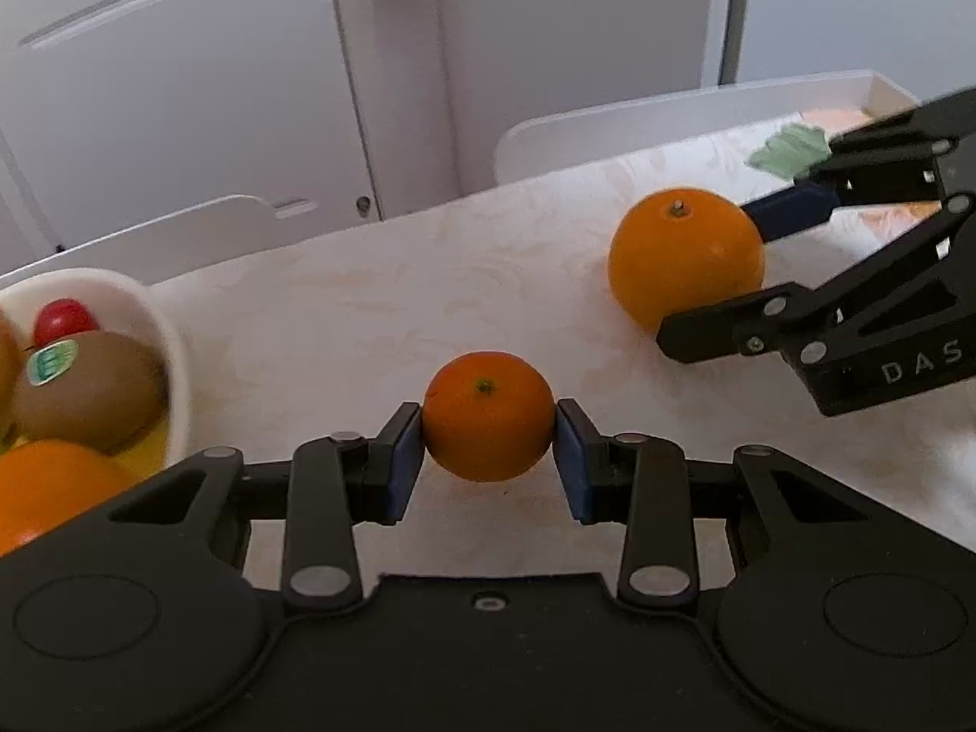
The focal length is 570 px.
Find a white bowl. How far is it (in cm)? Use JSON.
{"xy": [123, 305], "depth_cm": 19.6}
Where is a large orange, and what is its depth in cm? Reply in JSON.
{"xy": [684, 250], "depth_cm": 17.8}
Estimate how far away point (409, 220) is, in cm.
26.4
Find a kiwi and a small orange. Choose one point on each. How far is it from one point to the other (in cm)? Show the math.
Kiwi: pixel (94, 389), depth: about 16.0 cm
Small orange: pixel (488, 413), depth: about 13.2 cm
Difference in the image plane: about 13.5 cm
Depth difference = 16.0 - 13.2 = 2.8 cm
Total distance = sqrt(difference in the image plane^2 + depth difference^2) = sqrt(13.5^2 + 2.8^2) = 13.8 cm
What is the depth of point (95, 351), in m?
0.168
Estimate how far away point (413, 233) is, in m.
0.258
